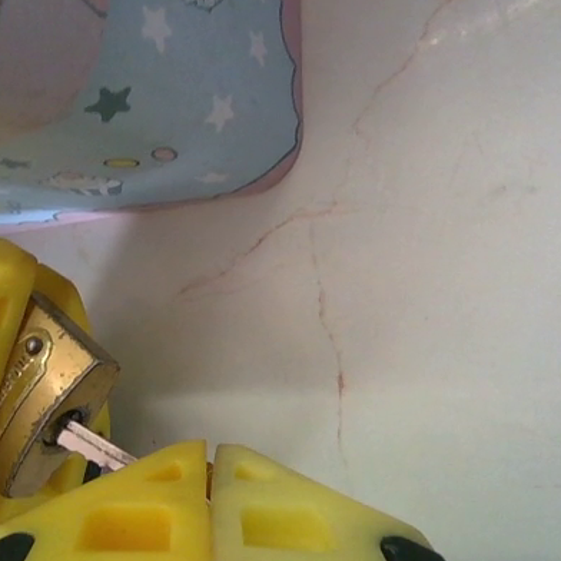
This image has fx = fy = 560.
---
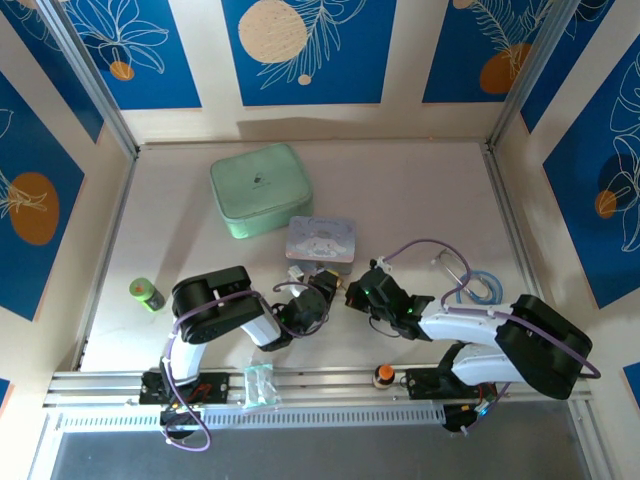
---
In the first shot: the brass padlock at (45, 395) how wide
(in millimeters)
It measures about 17 millimetres.
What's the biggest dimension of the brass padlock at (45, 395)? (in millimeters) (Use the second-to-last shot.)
About 32 millimetres.
